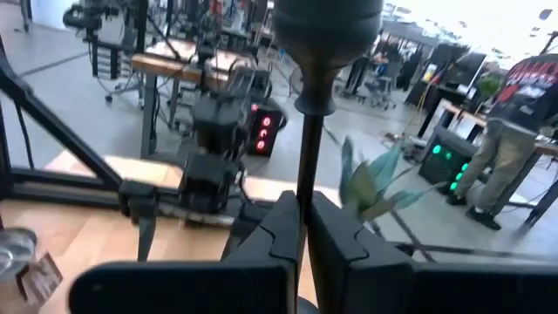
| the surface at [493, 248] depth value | 2.3 m |
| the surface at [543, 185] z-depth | 3.1 m |
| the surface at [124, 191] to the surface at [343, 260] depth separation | 0.3 m |
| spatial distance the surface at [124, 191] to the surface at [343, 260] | 0.3 m |
